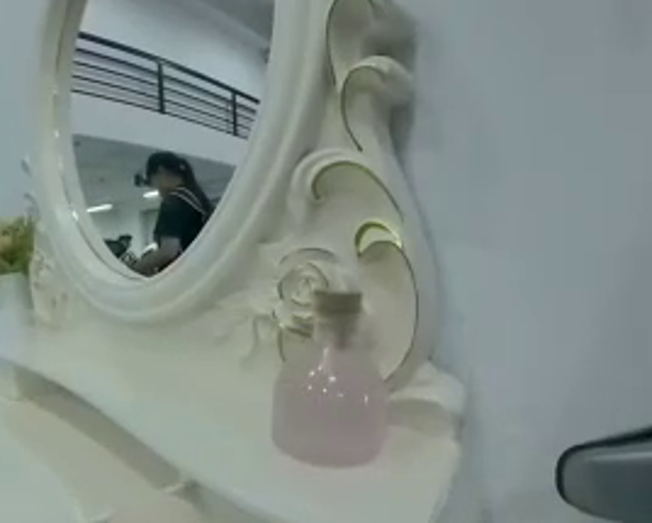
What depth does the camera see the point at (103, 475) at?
0.265 m.
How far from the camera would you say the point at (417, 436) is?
0.261 m.
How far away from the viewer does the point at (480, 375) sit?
0.289 m.
